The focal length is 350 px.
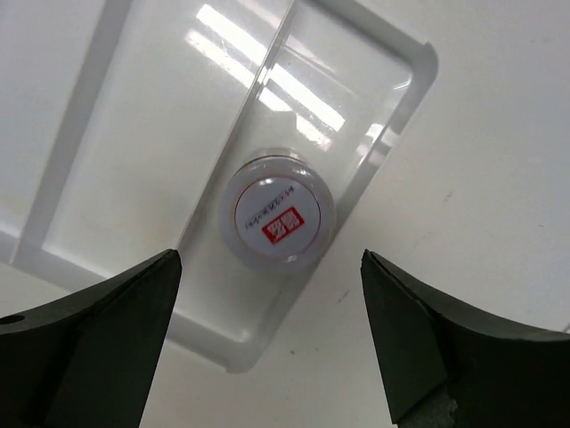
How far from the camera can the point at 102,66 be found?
0.799 feet

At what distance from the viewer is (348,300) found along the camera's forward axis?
0.300 metres

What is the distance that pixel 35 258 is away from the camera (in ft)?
0.916

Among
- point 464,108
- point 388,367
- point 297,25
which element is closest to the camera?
point 388,367

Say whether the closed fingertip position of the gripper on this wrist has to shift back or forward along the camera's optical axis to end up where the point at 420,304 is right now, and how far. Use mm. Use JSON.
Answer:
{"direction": "back", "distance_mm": 61}

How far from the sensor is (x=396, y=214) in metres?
0.281

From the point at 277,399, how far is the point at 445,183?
0.243m

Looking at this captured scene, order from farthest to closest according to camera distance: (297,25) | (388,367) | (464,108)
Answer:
(464,108), (297,25), (388,367)

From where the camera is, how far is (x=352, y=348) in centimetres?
31.2

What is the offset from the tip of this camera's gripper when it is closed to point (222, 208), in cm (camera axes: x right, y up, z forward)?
(-2.6, 2.2, 3.0)

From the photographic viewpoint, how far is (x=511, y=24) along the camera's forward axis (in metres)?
0.247

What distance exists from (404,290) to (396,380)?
2.8 centimetres

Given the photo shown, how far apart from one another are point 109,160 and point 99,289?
0.192m

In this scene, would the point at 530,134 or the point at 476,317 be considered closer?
the point at 476,317

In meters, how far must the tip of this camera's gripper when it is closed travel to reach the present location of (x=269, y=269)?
0.038

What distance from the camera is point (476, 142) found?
0.268m

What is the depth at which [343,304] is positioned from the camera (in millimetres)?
300

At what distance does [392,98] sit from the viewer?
0.256m

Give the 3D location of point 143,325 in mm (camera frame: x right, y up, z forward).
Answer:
(-45, -34, 111)

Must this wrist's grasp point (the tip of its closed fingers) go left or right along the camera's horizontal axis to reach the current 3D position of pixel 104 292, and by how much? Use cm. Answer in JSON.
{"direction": "left", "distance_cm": 4.3}

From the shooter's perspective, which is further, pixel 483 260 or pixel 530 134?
pixel 483 260

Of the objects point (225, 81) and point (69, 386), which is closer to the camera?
point (69, 386)

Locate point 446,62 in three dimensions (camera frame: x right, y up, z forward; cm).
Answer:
(11.8, 11.4, 25.2)

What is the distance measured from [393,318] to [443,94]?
0.698ft

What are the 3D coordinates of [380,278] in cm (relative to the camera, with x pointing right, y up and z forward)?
(3.3, -2.1, 12.2)

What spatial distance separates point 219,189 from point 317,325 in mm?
144

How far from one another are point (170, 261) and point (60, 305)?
0.052m
